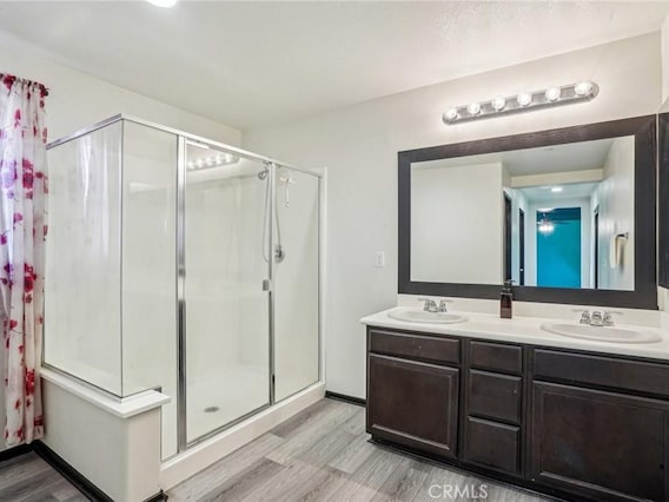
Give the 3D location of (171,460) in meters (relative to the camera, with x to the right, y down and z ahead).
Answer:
(-0.89, 1.15, 1.99)

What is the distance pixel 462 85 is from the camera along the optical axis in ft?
8.27

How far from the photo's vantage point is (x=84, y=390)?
1977 mm

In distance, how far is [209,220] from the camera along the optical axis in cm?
285

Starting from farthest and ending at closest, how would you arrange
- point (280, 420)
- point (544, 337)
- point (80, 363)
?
point (280, 420)
point (80, 363)
point (544, 337)

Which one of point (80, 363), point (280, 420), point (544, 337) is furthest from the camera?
point (280, 420)

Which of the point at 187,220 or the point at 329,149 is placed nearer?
the point at 187,220

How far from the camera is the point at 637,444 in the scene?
157cm

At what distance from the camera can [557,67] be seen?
86.4 inches

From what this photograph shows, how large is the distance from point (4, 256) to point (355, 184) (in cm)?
236

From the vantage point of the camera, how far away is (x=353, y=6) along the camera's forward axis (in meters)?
1.79

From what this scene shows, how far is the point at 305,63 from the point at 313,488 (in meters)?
2.55

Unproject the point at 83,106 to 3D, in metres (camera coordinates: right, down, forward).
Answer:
(-1.75, -1.00, 2.55)

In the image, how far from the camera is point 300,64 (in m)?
2.37

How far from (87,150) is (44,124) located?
0.51 m

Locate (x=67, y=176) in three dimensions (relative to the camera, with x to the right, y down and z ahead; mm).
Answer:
(-1646, -462, 2267)

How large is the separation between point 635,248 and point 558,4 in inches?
53.7

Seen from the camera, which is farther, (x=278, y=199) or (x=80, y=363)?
(x=278, y=199)

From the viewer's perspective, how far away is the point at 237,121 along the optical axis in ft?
11.6

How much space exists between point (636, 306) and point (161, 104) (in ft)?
12.1

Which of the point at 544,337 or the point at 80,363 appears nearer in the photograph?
the point at 544,337

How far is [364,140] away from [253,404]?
2239 millimetres

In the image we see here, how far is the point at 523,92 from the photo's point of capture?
2.29 metres
